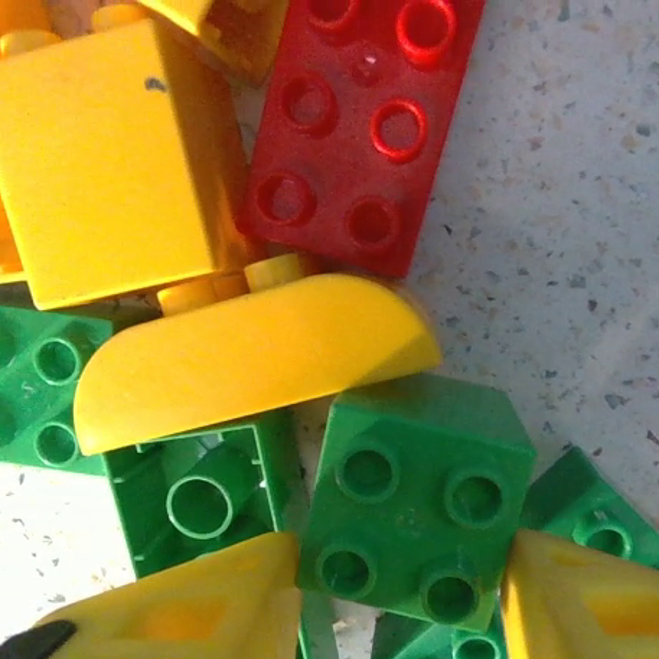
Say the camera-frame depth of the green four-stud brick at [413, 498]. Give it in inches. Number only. 3
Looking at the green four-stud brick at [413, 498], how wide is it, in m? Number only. 0.03
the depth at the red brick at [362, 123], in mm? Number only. 93
